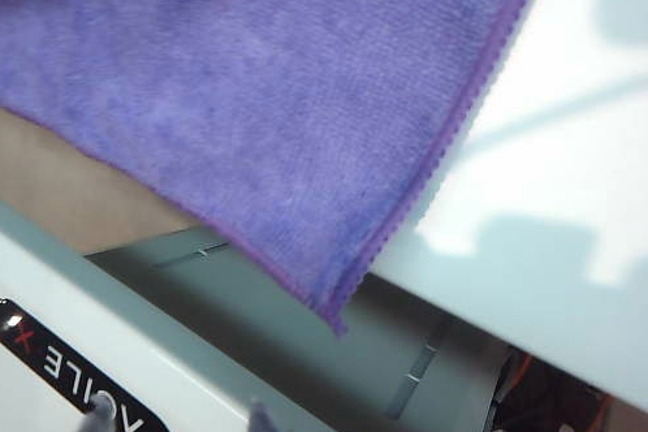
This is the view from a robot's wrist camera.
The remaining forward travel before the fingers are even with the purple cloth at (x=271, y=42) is 0.11 m.
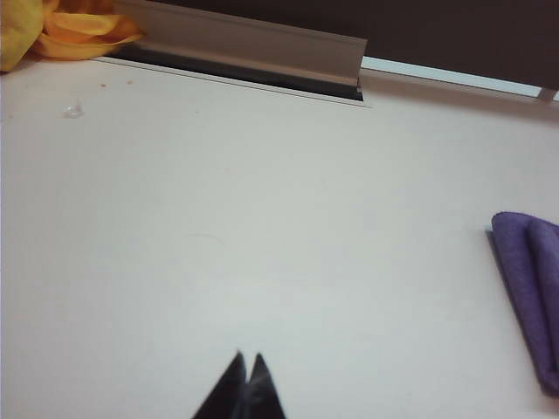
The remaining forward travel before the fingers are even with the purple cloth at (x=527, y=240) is 0.19 m.
